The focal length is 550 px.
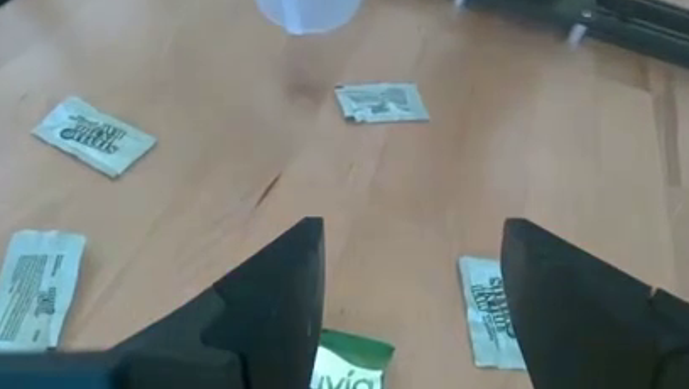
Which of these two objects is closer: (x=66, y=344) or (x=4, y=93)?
(x=66, y=344)

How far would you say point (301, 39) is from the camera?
1.327 ft

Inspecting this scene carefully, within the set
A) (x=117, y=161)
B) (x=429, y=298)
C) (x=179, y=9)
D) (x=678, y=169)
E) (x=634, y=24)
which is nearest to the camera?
(x=429, y=298)

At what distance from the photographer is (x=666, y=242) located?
0.332 m

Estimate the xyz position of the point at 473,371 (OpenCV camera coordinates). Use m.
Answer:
(0.061, 0.082, 0.260)

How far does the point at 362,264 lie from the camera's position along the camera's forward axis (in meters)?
0.288

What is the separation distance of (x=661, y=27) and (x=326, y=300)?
1.339 feet

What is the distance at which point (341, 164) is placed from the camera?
33.1 cm

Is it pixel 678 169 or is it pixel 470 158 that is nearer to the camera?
pixel 470 158

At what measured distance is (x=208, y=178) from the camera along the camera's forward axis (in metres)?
0.308

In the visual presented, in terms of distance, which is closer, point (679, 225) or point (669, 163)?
point (679, 225)

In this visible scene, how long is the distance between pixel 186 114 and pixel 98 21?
0.115 metres

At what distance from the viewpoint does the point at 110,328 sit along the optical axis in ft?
0.807

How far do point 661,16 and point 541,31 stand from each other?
4.63 inches

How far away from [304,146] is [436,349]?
0.142m

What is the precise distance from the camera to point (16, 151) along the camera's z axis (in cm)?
29.9

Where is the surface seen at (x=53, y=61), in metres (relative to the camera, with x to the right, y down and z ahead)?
(-0.185, -0.084, 0.349)

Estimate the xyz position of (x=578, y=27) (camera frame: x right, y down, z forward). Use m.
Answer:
(0.200, -0.142, 0.457)

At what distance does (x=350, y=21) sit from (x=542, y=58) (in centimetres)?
16.1

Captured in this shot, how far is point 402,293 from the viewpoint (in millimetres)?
280

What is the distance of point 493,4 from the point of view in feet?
1.533

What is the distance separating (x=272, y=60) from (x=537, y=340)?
0.327 metres

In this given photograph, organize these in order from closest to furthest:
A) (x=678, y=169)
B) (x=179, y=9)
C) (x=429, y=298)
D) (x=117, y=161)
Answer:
(x=429, y=298), (x=117, y=161), (x=678, y=169), (x=179, y=9)
